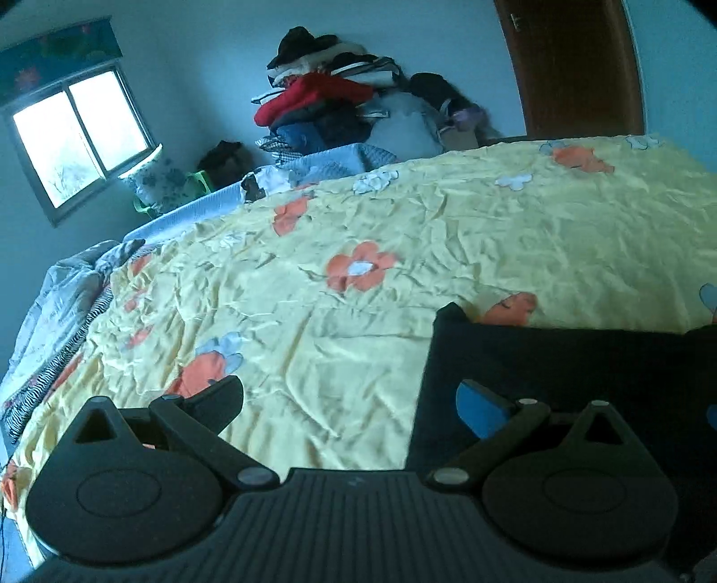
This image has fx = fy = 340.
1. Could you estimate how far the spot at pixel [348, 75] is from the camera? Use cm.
169.3cm
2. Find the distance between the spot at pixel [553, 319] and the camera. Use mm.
254mm
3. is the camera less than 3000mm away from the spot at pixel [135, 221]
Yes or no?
yes
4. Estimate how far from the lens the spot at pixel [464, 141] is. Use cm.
185.5cm
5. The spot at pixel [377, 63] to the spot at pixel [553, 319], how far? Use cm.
213.6cm
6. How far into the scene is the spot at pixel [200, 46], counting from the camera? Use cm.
201.8cm
